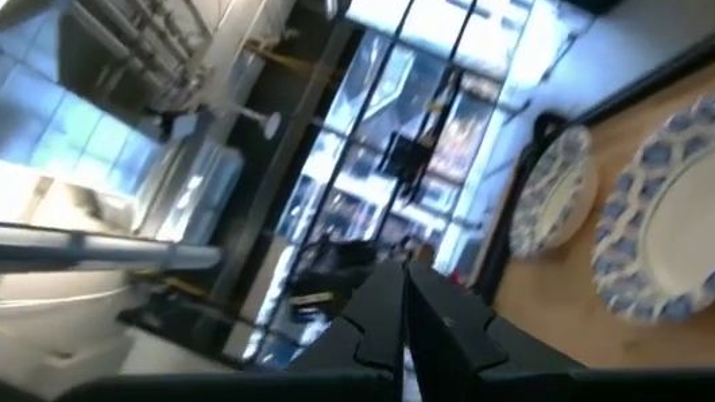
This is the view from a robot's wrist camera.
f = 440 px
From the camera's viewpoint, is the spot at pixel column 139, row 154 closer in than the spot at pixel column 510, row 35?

Yes.

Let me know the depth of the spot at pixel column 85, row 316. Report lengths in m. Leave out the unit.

3.26

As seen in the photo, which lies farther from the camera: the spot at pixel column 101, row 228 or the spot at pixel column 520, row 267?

spot at pixel column 101, row 228

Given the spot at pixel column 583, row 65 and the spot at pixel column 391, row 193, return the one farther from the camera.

spot at pixel column 391, row 193

